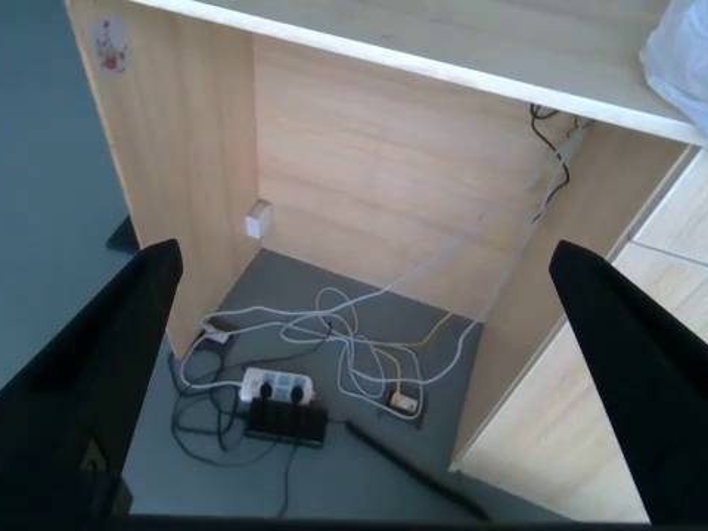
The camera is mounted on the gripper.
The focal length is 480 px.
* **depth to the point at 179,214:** 101.3 cm
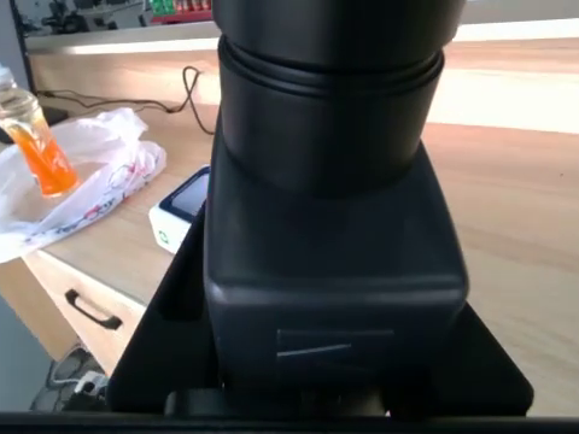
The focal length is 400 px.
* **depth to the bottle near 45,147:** 58.7 cm
